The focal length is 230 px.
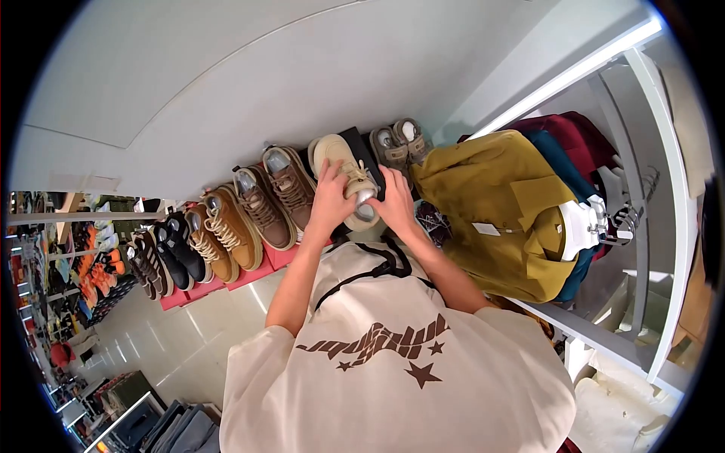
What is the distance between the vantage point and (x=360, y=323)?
0.343 metres

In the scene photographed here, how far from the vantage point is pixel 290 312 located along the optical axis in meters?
0.438

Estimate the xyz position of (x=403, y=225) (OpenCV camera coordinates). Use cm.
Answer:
(8.3, -1.3, 53.2)

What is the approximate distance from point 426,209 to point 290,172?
1021mm

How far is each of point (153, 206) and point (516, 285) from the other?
1.258 meters

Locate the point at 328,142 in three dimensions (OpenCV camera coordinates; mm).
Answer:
(-100, -225, 558)

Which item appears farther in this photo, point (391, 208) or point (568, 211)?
point (391, 208)

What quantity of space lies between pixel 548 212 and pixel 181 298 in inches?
46.10

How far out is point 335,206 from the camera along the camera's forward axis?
0.476 metres

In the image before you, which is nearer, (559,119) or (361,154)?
(559,119)

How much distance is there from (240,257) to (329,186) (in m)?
0.382

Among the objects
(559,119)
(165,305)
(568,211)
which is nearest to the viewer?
(568,211)

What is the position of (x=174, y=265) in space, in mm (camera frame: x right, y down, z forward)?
(-683, 121, 607)

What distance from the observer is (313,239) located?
0.464 metres

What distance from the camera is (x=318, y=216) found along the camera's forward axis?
0.481 m

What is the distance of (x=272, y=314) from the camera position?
0.431 meters

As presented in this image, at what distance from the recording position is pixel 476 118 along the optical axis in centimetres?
93.9

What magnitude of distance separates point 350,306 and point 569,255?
44.0 cm

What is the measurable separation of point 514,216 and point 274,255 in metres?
0.667

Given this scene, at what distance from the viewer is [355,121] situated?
0.737 meters

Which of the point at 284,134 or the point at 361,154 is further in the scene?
the point at 361,154

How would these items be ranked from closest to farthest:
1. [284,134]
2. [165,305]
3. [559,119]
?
[559,119] → [284,134] → [165,305]

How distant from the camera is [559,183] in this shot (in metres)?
0.299
